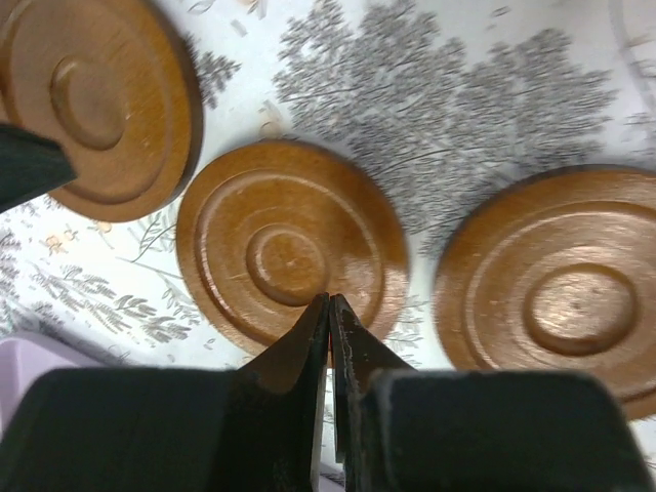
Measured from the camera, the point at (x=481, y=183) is 6.0in away.
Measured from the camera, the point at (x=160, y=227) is 8.0in away.
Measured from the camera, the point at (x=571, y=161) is 5.6in away.
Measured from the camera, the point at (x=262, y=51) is 6.1in away.
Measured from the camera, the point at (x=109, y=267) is 8.8in away.
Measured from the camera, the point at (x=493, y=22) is 5.2in away.
